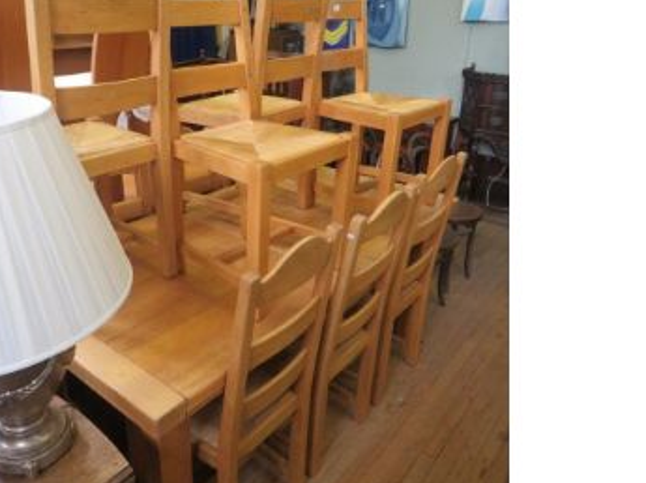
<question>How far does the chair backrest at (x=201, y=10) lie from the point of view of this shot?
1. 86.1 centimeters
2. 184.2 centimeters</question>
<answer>2.</answer>
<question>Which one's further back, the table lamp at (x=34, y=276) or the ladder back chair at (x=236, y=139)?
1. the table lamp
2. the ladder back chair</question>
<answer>2.</answer>
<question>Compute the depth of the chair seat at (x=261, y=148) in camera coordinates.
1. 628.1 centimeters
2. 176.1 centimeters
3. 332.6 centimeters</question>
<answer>2.</answer>
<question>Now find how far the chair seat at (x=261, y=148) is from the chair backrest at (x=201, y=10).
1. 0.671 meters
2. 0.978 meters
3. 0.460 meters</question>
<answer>3.</answer>
